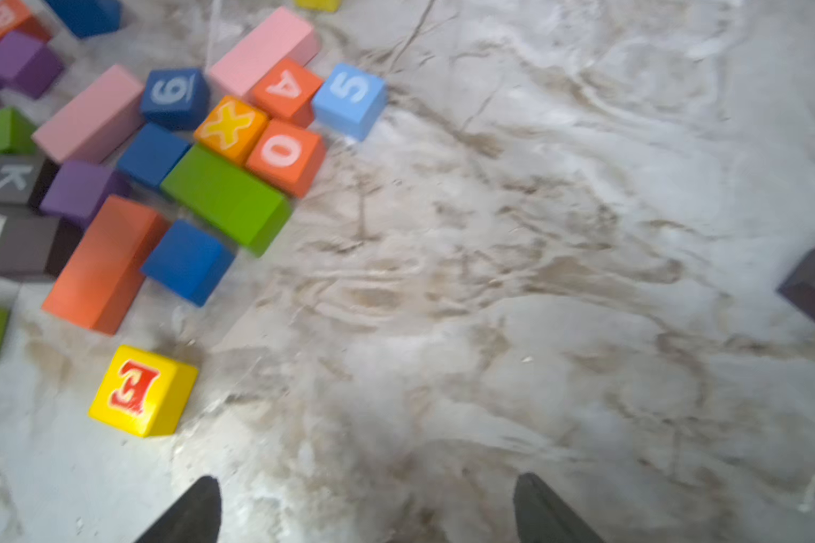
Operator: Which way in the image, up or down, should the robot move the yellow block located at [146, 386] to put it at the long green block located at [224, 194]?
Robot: up
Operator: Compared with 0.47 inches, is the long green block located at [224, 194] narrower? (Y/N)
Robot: N
